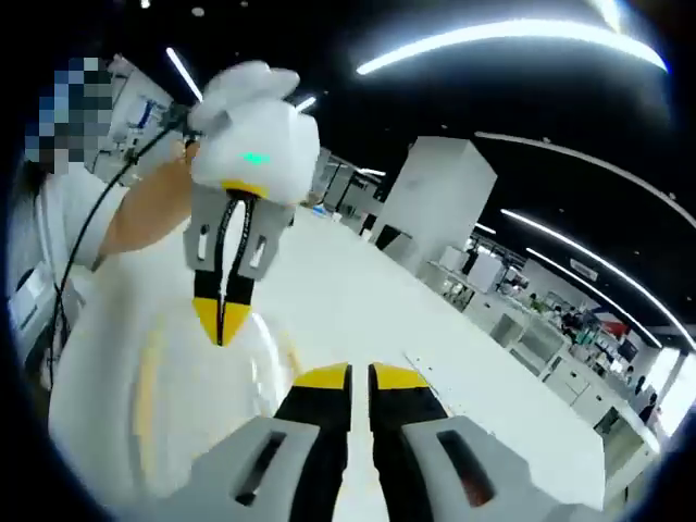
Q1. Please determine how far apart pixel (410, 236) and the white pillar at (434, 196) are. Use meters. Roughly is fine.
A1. Approximately 0.65 meters

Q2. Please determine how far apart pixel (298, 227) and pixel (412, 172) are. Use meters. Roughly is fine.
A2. Approximately 2.75 meters

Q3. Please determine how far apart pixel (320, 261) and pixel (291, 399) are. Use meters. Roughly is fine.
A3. Approximately 0.71 meters

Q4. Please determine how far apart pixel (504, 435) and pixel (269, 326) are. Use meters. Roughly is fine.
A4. Approximately 0.49 meters

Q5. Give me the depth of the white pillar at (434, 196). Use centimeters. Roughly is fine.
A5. Approximately 287 centimeters

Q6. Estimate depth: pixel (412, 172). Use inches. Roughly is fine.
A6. Approximately 129 inches

